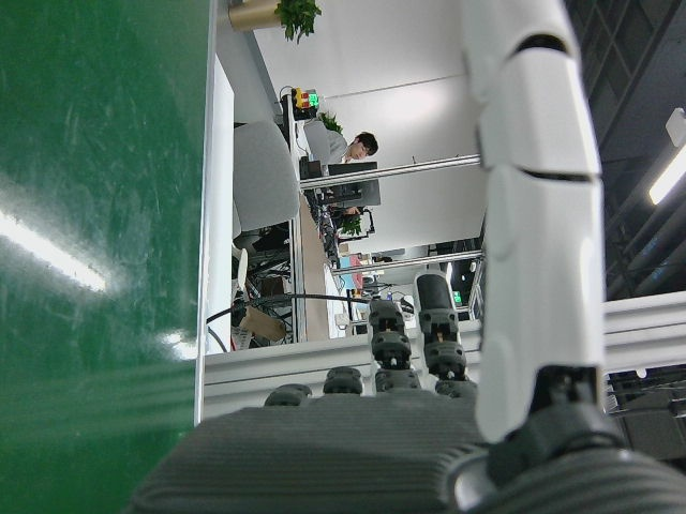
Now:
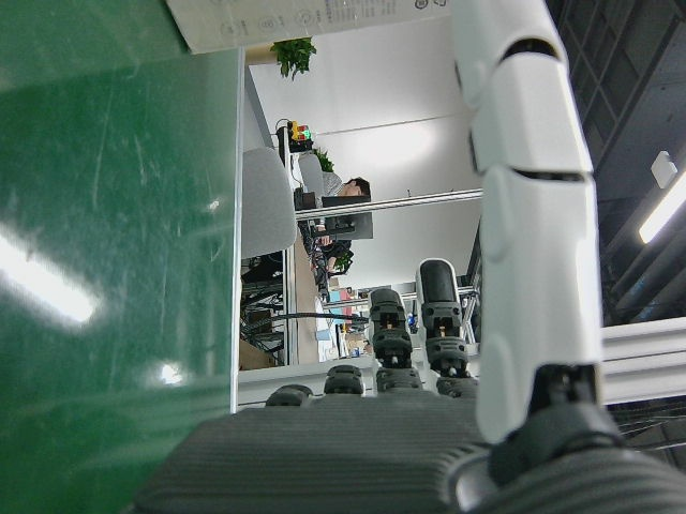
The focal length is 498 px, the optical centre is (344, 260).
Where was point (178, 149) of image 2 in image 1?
[135, 169]
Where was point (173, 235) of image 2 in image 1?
[130, 250]
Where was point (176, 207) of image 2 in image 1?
[133, 224]
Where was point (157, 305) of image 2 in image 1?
[112, 316]
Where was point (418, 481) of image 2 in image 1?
on the gripper
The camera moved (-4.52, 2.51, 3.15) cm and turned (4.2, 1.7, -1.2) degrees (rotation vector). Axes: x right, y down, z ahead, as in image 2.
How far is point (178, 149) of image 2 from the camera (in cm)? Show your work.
Same point in image 1: (135, 169)
Lens distortion: small
With the camera's turn undone = (135, 169) rotated by (-4.2, -1.7, 1.2) degrees = (121, 201)
Disparity in x = 121 - 178 = -57 px
Pixels from centre = 121 - 344 = -223 px
Depth = (focal length · move right - pixels from centre · move ahead) / disparity = (498 · (-4.52) - (-223) · 3.15) / (-57) = (-2250.96 - (-702.45)) / (-57) = -1548.51 / (-57) = 27.2 cm
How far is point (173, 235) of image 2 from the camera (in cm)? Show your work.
Same point in image 1: (130, 250)
Lens distortion: small
With the camera's turn undone = (130, 250) rotated by (-4.2, -1.7, 1.2) degrees = (112, 282)
Disparity in x = 112 - 173 = -61 px
Pixels from centre = 112 - 344 = -232 px
Depth = (focal length · move right - pixels from centre · move ahead) / disparity = (498 · (-4.52) - (-232) · 3.15) / (-61) = (-2250.96 - (-730.8)) / (-61) = -1520.16 / (-61) = 24.9 cm
